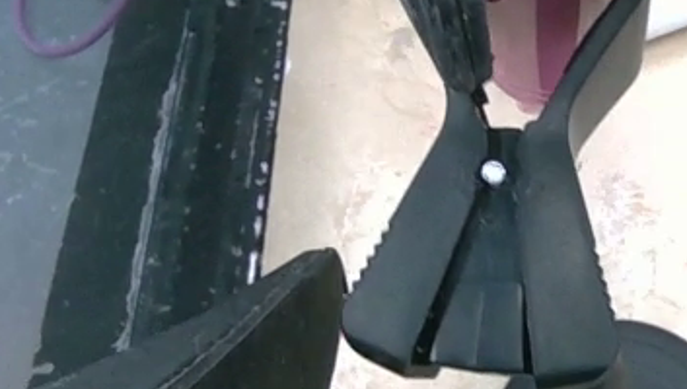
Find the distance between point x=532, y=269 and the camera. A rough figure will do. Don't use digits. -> Eleven centimetres.
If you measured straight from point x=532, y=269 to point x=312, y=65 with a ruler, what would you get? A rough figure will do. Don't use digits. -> Forty centimetres.
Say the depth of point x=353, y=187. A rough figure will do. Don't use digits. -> Forty-six centimetres.
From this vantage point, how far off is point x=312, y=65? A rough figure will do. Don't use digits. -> Fifty centimetres.
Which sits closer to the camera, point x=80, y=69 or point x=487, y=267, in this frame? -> Point x=487, y=267.
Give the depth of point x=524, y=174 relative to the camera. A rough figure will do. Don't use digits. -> Eleven centimetres.
